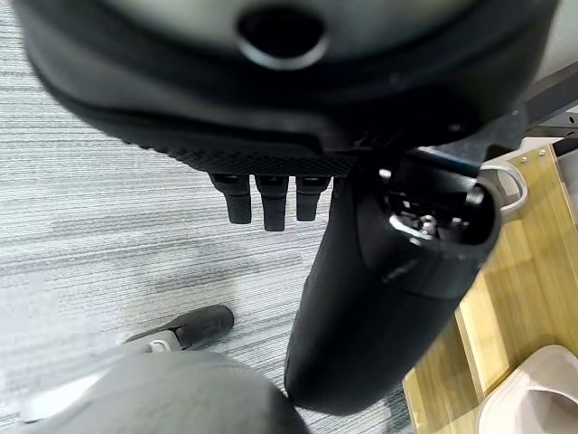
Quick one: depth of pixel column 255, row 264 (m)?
0.578 metres
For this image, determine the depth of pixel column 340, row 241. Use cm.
6.1 centimetres
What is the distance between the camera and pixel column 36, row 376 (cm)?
44.5 centimetres
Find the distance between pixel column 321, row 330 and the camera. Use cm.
7.0 centimetres
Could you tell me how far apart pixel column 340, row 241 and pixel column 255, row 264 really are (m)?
0.534 metres
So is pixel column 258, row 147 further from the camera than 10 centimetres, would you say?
no
